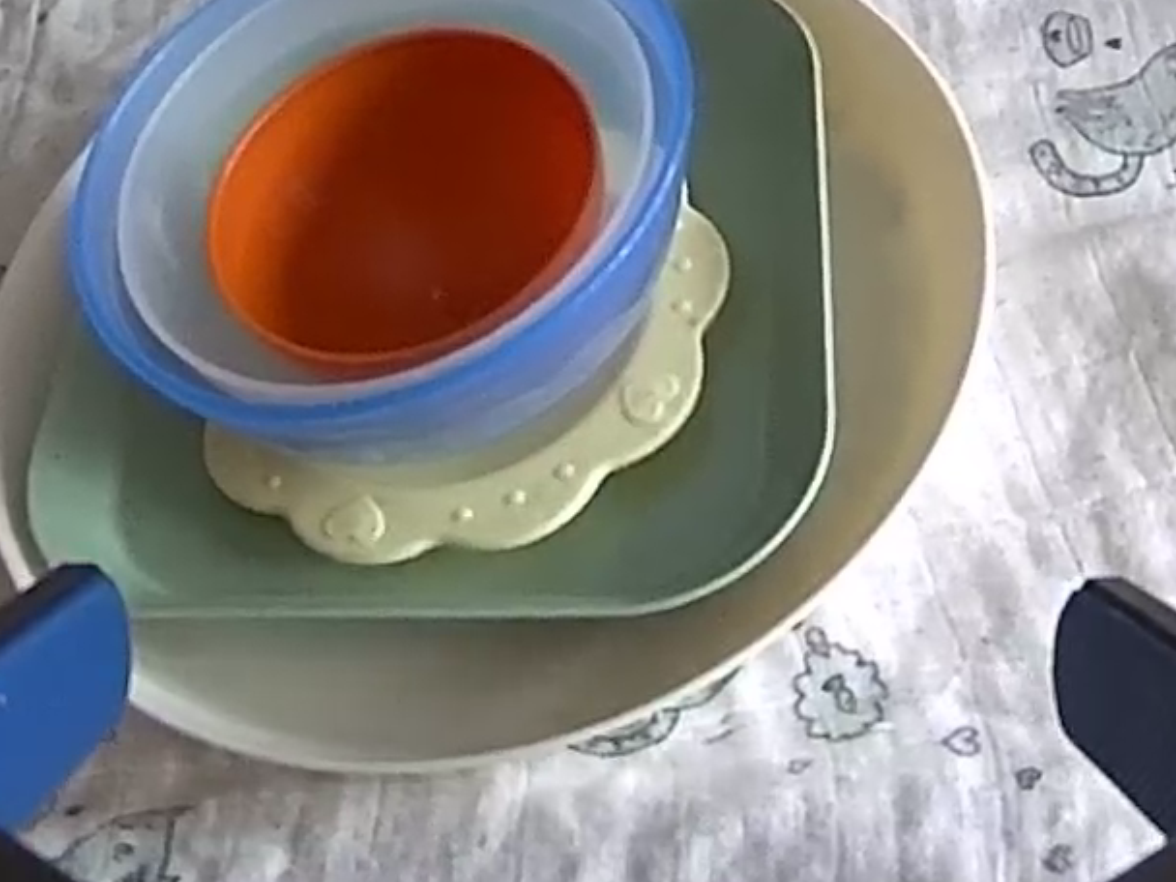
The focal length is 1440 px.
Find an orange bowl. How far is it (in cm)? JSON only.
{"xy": [409, 204], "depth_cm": 24.2}
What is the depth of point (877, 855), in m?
0.179
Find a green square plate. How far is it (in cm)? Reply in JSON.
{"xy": [757, 455], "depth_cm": 22.0}
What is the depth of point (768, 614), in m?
0.198
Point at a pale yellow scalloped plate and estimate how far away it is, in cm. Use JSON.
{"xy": [457, 503], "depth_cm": 22.8}
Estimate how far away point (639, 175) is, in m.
0.214
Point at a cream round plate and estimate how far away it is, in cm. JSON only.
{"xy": [892, 204], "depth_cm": 24.3}
